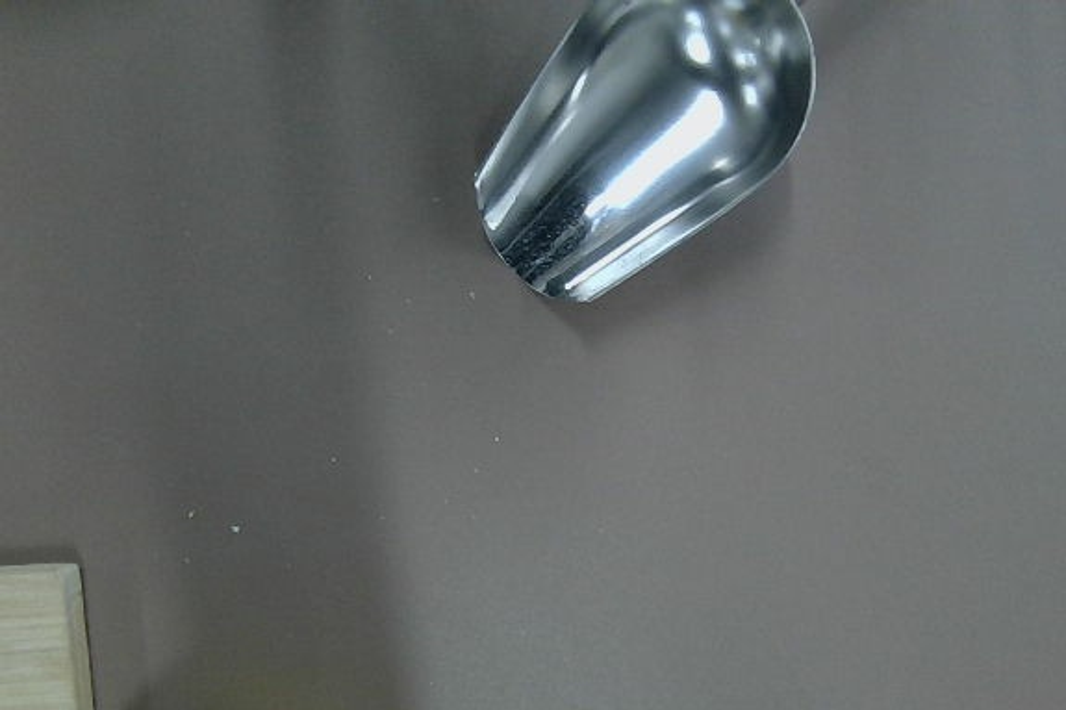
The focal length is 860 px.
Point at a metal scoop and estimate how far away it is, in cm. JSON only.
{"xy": [647, 141], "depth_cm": 34.3}
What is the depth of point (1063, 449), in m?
0.39
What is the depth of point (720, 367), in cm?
37.6
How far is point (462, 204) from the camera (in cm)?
36.5
